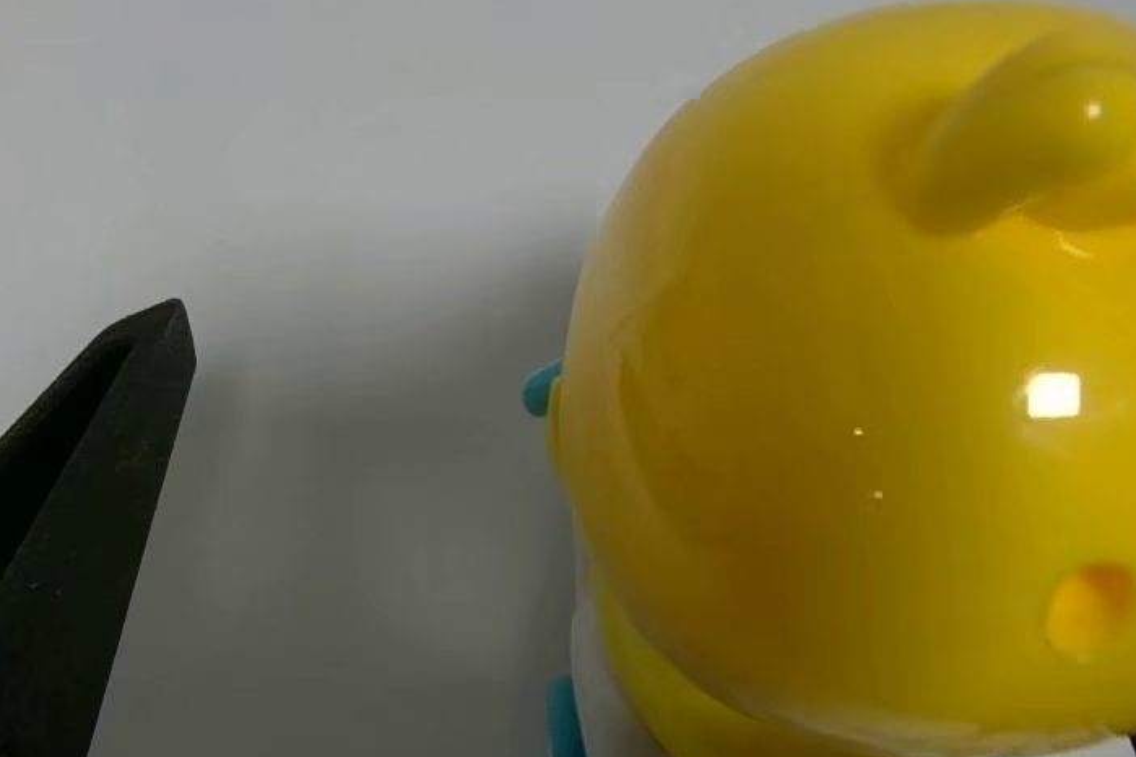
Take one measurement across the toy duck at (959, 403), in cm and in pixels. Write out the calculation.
Real span ≈ 5.2 cm
Endpoints: (875, 11), (1034, 754)
Span in the image = √((1034 − 875)² + (754 − 11)²) = 760 px
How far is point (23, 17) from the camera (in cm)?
21.9
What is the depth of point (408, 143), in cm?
20.3
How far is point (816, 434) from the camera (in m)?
0.066
